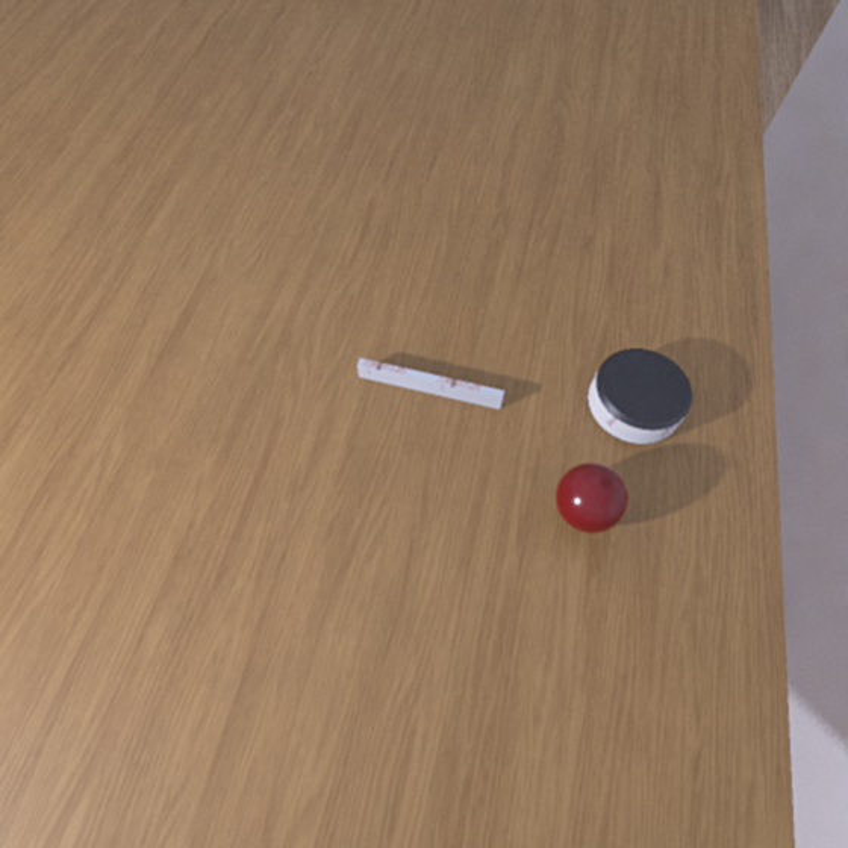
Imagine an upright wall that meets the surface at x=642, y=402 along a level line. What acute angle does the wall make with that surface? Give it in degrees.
approx. 90 degrees
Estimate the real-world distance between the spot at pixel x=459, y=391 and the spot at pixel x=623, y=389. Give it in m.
approx. 0.144 m
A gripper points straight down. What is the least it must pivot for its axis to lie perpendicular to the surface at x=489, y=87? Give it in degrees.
approx. 0 degrees
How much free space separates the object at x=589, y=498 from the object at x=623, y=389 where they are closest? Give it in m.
approx. 0.049 m
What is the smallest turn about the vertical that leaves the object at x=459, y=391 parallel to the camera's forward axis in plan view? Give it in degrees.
approx. 77 degrees
